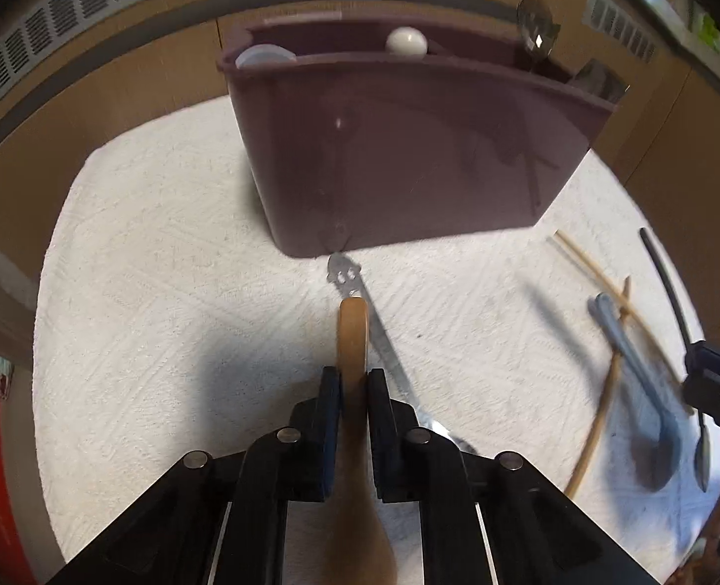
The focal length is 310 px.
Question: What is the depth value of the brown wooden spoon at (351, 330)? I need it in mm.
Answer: 133 mm

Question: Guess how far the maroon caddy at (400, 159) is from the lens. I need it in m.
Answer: 0.11 m

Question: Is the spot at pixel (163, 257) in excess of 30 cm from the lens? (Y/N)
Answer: N

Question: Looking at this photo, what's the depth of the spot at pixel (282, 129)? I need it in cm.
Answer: 9 cm

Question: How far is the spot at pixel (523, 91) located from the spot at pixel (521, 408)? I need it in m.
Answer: 0.14 m

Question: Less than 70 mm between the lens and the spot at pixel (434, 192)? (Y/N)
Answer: N

